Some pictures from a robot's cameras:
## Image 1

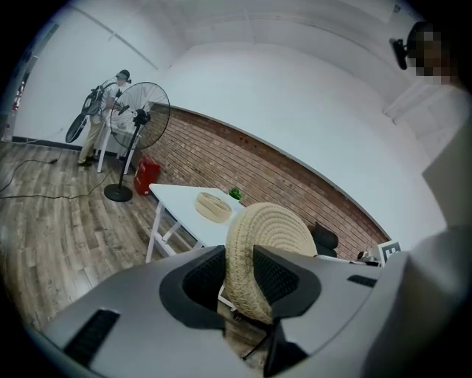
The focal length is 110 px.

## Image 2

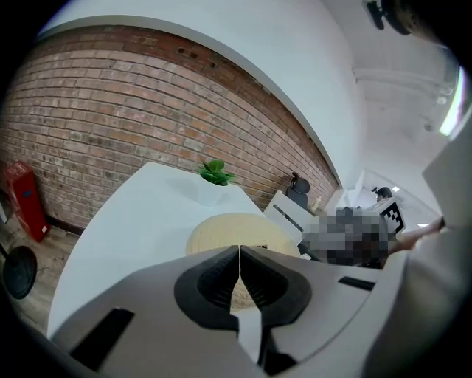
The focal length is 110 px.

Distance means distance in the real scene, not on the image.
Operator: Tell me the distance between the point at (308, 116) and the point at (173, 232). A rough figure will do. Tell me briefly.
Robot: They're about 104 centimeters apart.
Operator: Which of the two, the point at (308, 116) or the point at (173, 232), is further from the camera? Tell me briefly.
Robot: The point at (308, 116) is further away.
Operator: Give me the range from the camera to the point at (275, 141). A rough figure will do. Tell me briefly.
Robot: Somewhere near 81 centimeters.
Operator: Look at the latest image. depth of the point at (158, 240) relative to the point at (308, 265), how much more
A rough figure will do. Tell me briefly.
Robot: The gap is 14 centimeters.
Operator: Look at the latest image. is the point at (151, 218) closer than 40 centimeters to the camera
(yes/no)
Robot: yes
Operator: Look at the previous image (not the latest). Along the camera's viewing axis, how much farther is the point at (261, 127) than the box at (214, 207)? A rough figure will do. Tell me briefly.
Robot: 47 centimeters.
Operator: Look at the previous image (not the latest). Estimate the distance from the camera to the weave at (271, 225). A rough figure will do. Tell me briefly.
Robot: About 14 centimeters.
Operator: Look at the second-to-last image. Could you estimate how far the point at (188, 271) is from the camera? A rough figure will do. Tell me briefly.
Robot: Close to 6 centimeters.
